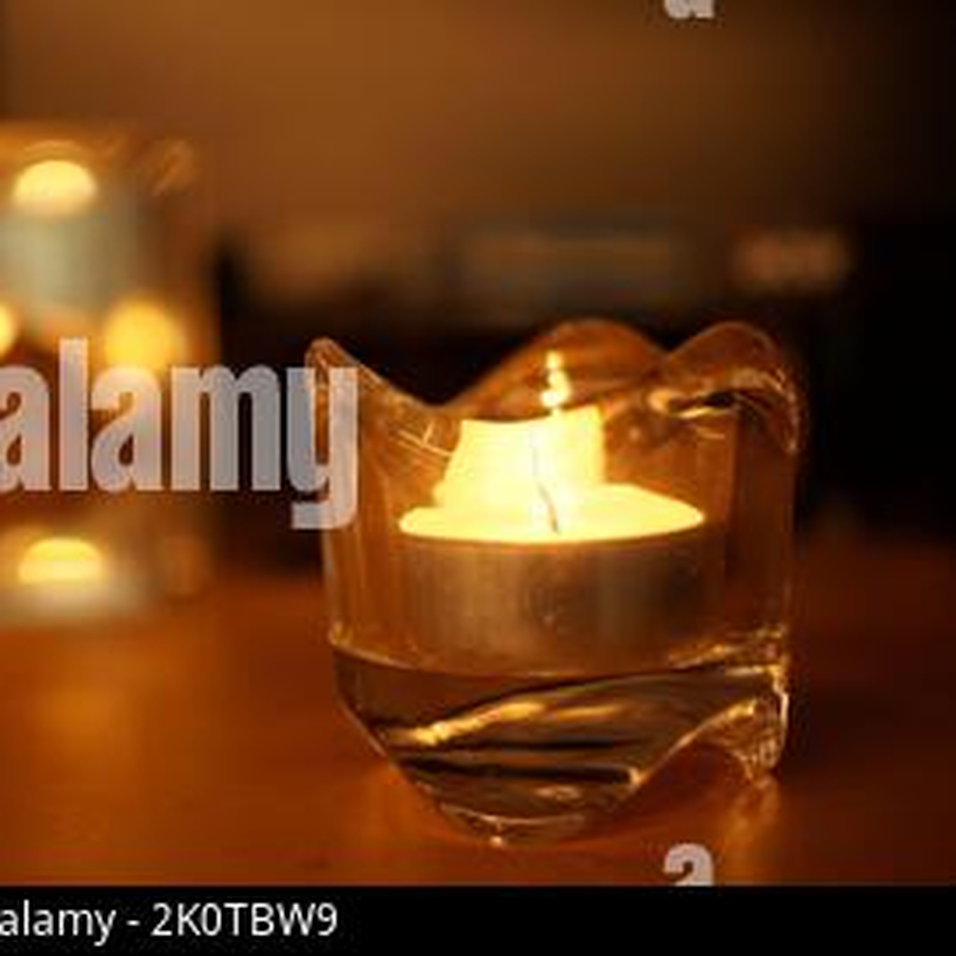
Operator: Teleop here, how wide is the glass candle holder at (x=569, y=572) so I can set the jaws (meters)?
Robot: 0.070
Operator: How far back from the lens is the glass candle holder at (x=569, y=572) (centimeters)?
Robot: 34.3
